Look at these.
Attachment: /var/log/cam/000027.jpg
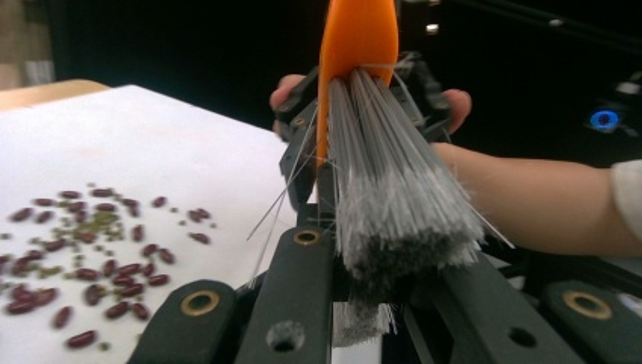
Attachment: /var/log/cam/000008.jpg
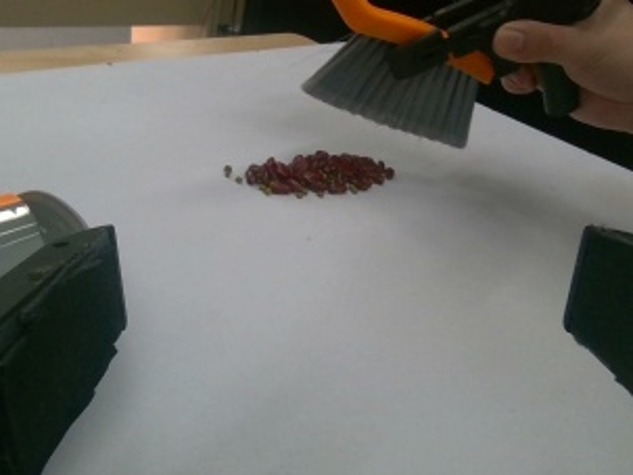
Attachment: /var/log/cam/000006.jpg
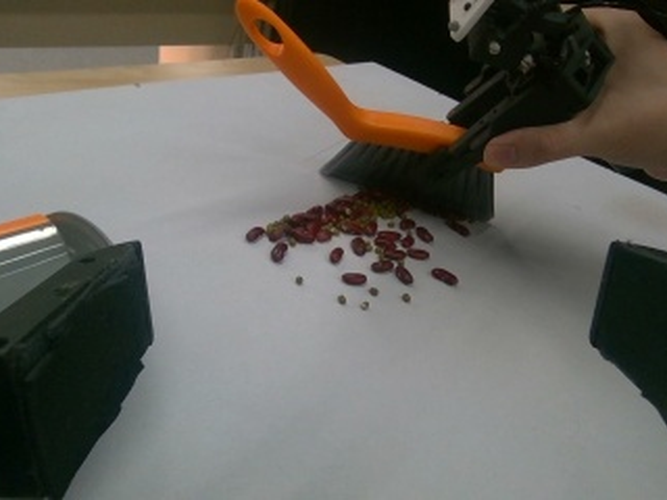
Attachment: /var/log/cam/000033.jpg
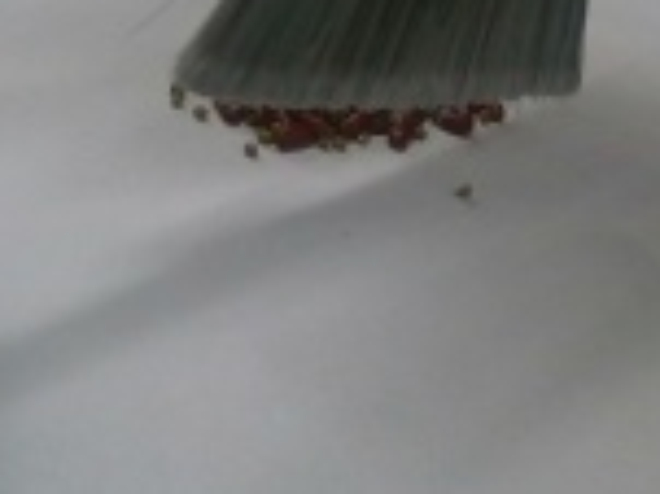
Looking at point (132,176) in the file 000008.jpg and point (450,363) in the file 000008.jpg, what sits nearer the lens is point (450,363) in the file 000008.jpg.
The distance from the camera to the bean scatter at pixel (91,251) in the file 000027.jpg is 26.1 centimetres.
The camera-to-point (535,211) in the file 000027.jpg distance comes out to 29.9 centimetres.
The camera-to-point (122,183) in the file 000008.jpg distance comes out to 28.2 centimetres.
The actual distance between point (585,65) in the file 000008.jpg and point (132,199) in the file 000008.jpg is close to 29.8 centimetres.
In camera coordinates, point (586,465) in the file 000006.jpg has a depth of 20.9 centimetres.
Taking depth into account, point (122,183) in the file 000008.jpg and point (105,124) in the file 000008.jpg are 8.2 centimetres apart.
